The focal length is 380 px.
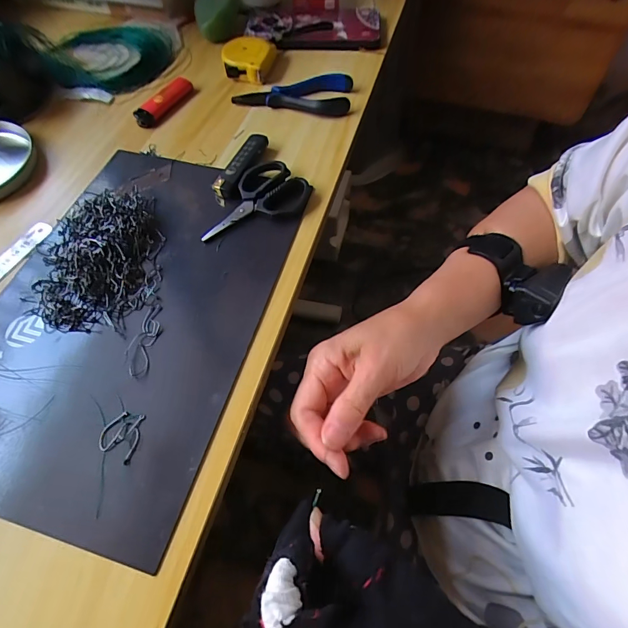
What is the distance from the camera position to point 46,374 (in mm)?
258

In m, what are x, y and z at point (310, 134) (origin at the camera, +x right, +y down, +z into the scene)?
(-0.004, -0.182, 0.382)

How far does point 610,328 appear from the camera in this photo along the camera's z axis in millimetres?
231

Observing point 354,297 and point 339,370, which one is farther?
point 354,297

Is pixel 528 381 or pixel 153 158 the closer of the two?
pixel 528 381

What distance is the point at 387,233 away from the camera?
1.412 meters

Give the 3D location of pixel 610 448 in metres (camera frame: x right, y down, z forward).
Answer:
(0.168, 0.076, 0.213)

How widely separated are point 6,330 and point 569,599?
0.416 metres

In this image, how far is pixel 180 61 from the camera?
17.49 inches

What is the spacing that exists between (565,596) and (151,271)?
0.358 meters

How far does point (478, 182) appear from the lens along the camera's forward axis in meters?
1.653

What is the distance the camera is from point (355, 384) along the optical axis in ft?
0.827

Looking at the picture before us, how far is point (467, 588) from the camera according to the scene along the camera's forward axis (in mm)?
364

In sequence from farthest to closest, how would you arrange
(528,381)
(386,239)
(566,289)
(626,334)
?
(386,239) > (528,381) > (566,289) > (626,334)

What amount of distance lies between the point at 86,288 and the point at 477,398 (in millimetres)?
388

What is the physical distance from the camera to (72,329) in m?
0.276

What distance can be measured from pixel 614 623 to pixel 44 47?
0.693 meters

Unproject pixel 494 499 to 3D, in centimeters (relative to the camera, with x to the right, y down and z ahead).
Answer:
(15.7, 16.2, 32.6)

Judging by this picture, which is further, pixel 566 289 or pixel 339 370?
pixel 566 289

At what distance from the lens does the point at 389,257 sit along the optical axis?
4.467 ft

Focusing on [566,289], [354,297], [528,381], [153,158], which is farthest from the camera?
[354,297]

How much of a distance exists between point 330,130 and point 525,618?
48.1 centimetres

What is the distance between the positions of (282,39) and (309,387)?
1.386 ft
